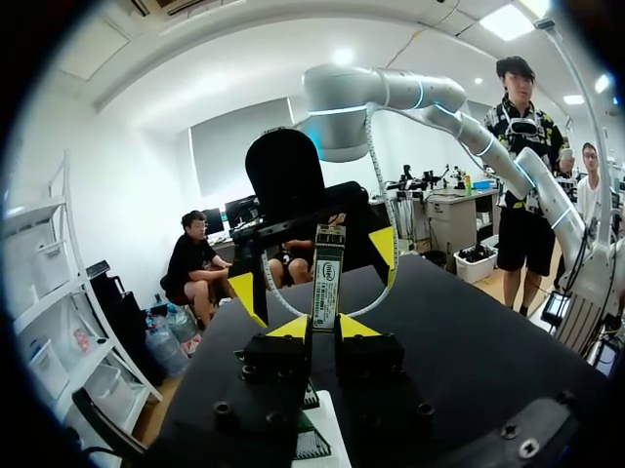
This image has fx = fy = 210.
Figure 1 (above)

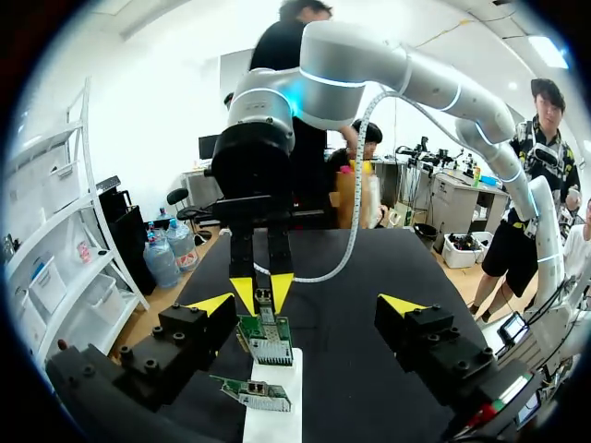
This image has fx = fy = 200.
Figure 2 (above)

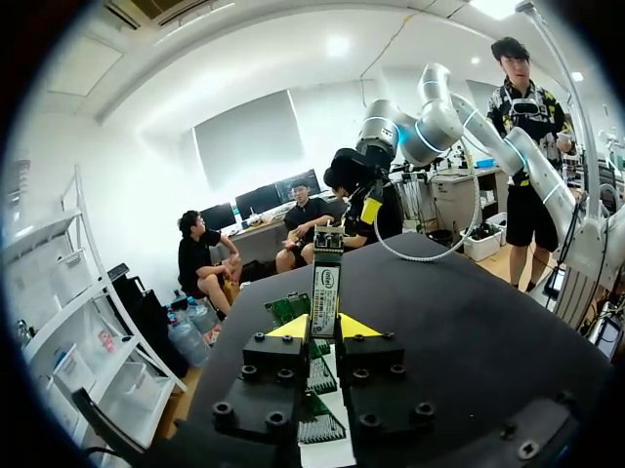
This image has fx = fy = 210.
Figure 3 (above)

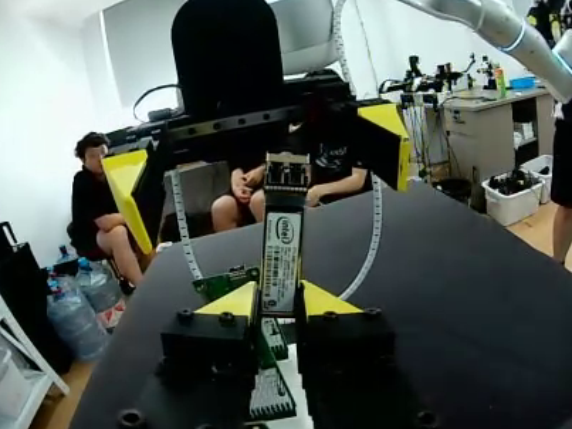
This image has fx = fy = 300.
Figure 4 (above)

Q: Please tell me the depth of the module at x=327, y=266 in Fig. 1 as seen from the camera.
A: Depth: 0.11 m.
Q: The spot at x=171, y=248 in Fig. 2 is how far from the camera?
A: I'd estimate 1.36 m.
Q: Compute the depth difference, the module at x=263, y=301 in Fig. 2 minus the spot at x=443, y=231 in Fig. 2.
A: Approximately -1.41 m.
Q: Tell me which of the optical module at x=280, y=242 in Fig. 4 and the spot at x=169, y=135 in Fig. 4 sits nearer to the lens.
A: The optical module at x=280, y=242 in Fig. 4 is nearer.
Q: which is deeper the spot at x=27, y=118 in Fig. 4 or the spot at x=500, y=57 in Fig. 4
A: The spot at x=500, y=57 in Fig. 4 is further away.
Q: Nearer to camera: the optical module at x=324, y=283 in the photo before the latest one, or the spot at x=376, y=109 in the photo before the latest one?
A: The optical module at x=324, y=283 in the photo before the latest one.
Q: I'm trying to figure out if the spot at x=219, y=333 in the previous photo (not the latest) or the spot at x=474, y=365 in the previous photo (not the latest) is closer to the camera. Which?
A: The spot at x=474, y=365 in the previous photo (not the latest), I think.
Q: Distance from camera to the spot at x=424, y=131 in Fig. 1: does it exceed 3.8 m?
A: no
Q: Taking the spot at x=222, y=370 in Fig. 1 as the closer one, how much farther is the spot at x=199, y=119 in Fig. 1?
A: 1.95 m farther.
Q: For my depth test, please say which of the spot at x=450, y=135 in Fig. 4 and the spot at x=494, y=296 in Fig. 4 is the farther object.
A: My answer is the spot at x=450, y=135 in Fig. 4.
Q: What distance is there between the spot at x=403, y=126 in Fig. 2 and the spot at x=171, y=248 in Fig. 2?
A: Looks like 3.23 m.
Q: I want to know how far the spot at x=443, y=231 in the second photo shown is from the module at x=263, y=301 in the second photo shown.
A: ~2.00 m
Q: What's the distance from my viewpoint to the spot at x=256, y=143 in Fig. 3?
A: Depth: 2.58 m.
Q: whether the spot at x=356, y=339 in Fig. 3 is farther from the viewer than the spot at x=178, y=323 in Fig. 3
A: no
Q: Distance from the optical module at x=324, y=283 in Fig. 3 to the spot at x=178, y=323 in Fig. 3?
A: I get 1.71 m.
